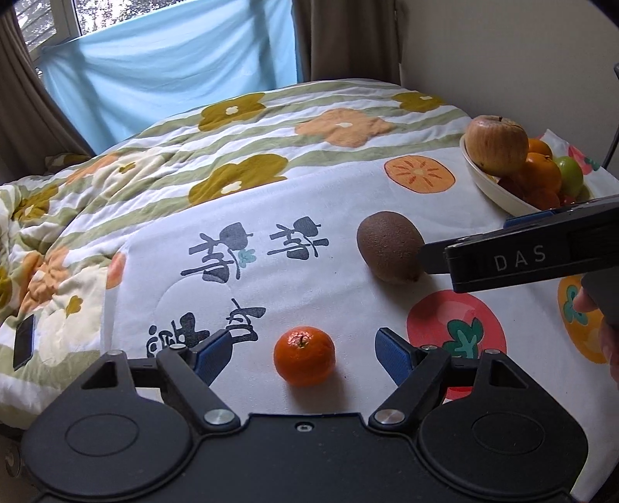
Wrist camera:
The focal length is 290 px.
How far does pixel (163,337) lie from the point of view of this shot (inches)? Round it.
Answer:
I'd estimate 8 inches.
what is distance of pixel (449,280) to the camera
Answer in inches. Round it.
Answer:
Approximately 8 inches.
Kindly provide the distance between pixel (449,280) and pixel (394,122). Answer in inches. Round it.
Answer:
It comes to 30 inches.
